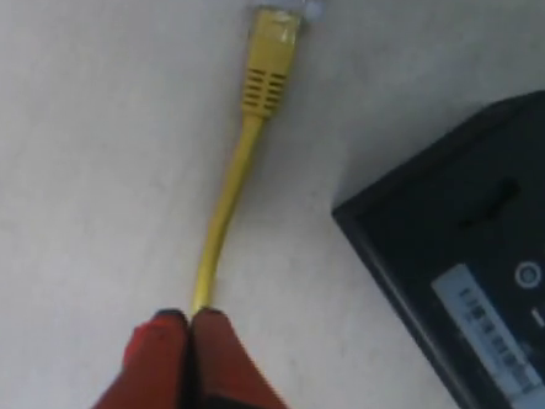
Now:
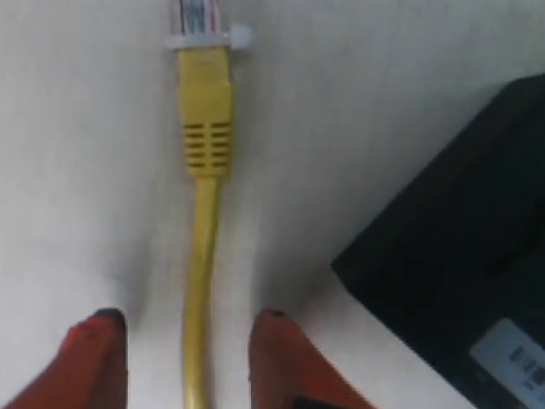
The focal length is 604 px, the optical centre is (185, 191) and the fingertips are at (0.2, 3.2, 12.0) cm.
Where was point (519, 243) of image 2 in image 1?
[483, 211]
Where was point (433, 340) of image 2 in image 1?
[407, 270]
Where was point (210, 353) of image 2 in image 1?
[220, 266]
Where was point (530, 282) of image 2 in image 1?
[485, 241]
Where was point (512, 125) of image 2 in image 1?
[498, 122]
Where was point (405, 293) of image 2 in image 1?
[393, 231]
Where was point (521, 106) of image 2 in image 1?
[506, 111]
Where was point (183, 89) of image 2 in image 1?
[257, 39]
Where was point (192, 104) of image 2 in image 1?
[261, 53]
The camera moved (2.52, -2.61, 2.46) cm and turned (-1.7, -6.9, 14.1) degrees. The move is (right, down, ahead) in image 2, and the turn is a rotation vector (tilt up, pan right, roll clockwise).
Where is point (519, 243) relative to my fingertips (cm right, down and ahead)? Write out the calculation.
In image 1: (483, 211)
Lens distortion: small
With the camera's turn undone = (483, 211) rotated by (1.7, 6.9, -14.1) degrees = (573, 106)
Parallax in y = 106 - 243 = -137 px
Pixels from centre = 106 - 191 = -85 px
Depth = (focal length * move down - pixels from centre * move ahead) / parallax = (604 * (-2.61) - (-85) * 2.46) / (-137) = (-1576.44 - (-209.1)) / (-137) = -1367.34 / (-137) = 10.0 cm
Right of the camera = (x - centre x) * depth / focal length = (519 - 185) * 10.0 / 604 = 5.5 cm
Down from the camera = (y - centre y) * depth / focal length = (243 - 191) * 10.0 / 604 = 0.9 cm
From the fingertips = (right, down, depth) - fingertips = (5.5, 0.9, 10.0) - (0.2, 3.2, 12.0) = (5.3, -2.3, -2.0) cm
Between the fingers? no
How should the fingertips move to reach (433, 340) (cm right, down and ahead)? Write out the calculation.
In image 1: (407, 270)
Lens distortion: small
With the camera's turn undone = (407, 270) rotated by (1.7, 6.9, -14.1) degrees = (504, 187)
Parallax in y = 187 - 340 = -153 px
Pixels from centre = 187 - 191 = -4 px
Depth = (focal length * move down - pixels from centre * move ahead) / parallax = (604 * (-2.61) - (-4) * 2.46) / (-153) = (-1576.44 - (-9.84)) / (-153) = -1566.6 / (-153) = 10.2 cm
Right of the camera = (x - centre x) * depth / focal length = (433 - 185) * 10.2 / 604 = 4.2 cm
Down from the camera = (y - centre y) * depth / focal length = (340 - 191) * 10.2 / 604 = 2.5 cm
From the fingertips = (right, down, depth) - fingertips = (4.2, 2.5, 10.2) - (0.2, 3.2, 12.0) = (4.0, -0.7, -1.8) cm
Between the fingers? maybe
